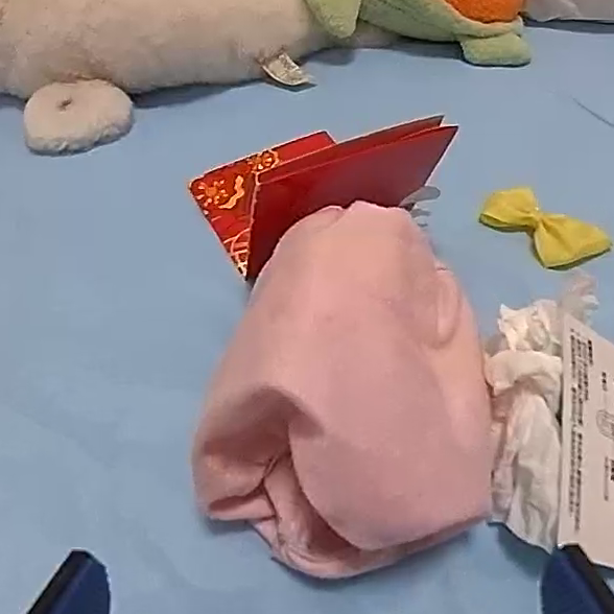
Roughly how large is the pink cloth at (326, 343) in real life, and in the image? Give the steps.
Actual size ≈ 12.0 cm
Endpoints: (306, 217), (363, 572)
Size in pixels = √((363 − 306)² + (572 − 217)²) = 360 px
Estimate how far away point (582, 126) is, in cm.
37.3
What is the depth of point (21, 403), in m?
0.264
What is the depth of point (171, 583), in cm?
21.9
